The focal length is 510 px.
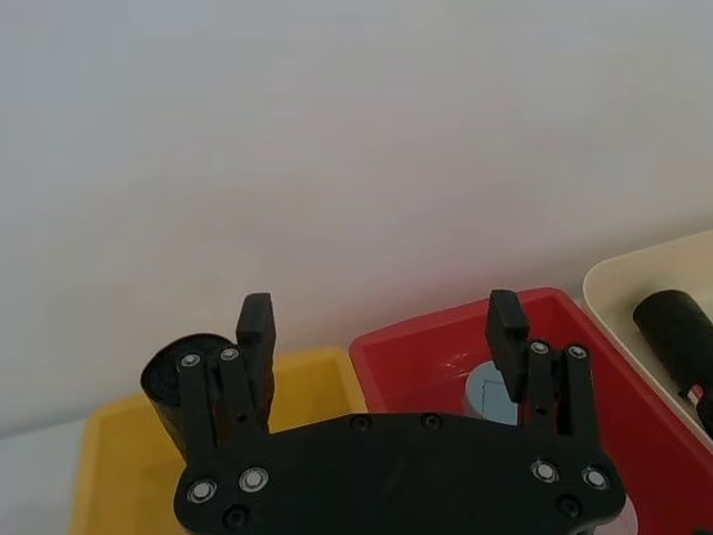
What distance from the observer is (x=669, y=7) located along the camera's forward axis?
1.158 feet

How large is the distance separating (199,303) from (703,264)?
1.508ft

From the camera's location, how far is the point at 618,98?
38.8 cm

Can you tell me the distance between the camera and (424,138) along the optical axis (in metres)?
0.356

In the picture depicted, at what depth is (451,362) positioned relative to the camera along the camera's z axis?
43.4 centimetres

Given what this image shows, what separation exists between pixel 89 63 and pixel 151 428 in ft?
0.829

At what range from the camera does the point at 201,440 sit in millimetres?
120

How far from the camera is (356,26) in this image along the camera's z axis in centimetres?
29.9

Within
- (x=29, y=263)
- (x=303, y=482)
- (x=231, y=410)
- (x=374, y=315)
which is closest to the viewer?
(x=303, y=482)

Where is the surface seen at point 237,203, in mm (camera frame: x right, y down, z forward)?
(-82, -45, 353)

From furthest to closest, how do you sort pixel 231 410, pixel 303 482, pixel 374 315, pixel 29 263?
pixel 374 315
pixel 29 263
pixel 231 410
pixel 303 482

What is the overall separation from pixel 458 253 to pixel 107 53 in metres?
0.288

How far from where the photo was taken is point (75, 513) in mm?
303

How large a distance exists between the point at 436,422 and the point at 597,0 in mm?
345

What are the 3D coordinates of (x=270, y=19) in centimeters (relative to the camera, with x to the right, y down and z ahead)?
(-4.9, -14.1, 28.6)

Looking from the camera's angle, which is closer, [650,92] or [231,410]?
[231,410]

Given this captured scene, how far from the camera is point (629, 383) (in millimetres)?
345

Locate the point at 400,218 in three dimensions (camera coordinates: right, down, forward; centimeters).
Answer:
(3.4, -3.8, 38.7)

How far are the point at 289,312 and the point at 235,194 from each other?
0.119 metres

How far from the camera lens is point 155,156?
32.3 cm

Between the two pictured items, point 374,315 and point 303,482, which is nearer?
point 303,482

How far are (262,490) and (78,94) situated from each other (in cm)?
27.7

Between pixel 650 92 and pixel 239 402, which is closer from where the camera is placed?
pixel 239 402
